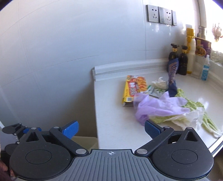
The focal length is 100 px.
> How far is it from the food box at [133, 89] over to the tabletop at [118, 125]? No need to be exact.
131 mm or so.
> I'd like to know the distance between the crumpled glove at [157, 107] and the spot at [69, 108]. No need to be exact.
They're about 433 mm apart.
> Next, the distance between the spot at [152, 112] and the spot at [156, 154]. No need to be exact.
Around 173 mm.
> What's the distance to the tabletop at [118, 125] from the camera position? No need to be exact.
Maybe 230 mm.
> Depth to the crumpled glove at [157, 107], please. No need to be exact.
The crumpled glove at [157, 107] sits about 215 mm away.
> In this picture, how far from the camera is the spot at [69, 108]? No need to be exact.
Depth: 506 mm.
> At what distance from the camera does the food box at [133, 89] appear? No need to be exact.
Close to 314 mm.
